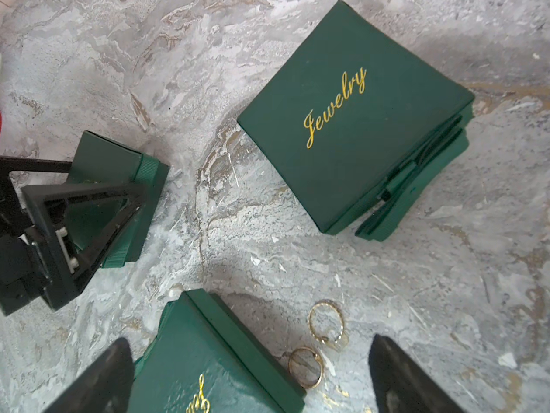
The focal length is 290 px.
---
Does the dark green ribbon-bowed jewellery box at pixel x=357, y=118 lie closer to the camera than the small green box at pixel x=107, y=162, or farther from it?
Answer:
closer
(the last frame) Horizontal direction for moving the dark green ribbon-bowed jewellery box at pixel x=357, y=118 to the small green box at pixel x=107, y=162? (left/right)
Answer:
left
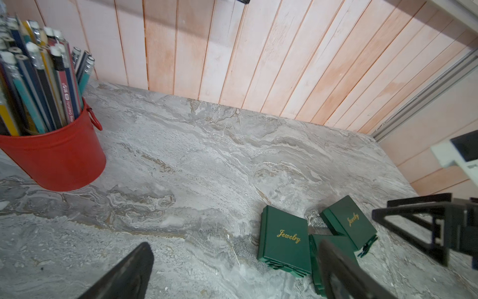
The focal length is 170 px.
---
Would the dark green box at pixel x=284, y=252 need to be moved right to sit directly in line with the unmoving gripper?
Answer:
no
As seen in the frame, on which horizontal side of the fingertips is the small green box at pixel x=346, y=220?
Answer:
right
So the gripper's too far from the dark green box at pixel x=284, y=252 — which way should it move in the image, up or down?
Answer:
down
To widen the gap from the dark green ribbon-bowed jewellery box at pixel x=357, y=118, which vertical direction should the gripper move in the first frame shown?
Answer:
down
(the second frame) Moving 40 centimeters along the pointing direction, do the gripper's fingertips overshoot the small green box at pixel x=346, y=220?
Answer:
yes
